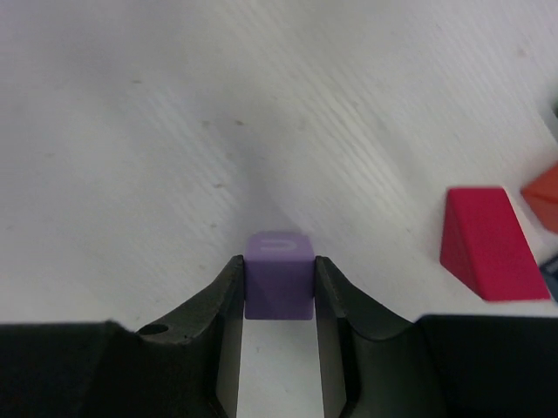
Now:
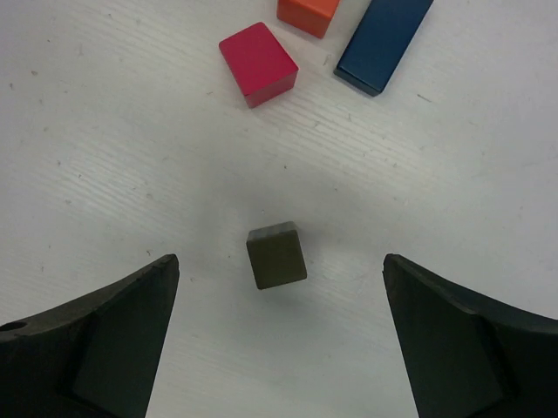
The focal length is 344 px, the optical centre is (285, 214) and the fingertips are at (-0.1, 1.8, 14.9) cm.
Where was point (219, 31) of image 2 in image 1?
[455, 174]
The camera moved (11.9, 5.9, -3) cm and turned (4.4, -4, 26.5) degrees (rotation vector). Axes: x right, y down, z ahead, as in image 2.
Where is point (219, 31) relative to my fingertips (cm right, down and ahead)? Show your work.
In image 1: (455, 174)
Lens distortion: small
Corrected for the turn = (455, 174) rotated by (-4.4, 4, -26.5) degrees = (451, 120)
Disparity in x = 451 - 219 = 232 px
Pixels from centre = 451 - 285 = 166 px
Depth = (focal length * move right - pixels from centre * move ahead) / disparity = (344 * 11.9 - 166 * (-3)) / 232 = (4093.6 - (-498)) / 232 = 4591.6 / 232 = 19.8 cm
Right of the camera = (x - centre x) * depth / focal length = (219 - 285) * 19.8 / 344 = -3.8 cm
Down from the camera = (y - centre y) * depth / focal length = (31 - 214) * 19.8 / 344 = -10.5 cm
Offset = (right, down, depth) - fingertips = (-3.8, -10.5, 19.8) - (-0.1, 1.8, 14.9) = (-3.7, -12.3, 4.9) cm
If I closed now, would that point be between the fingertips? no
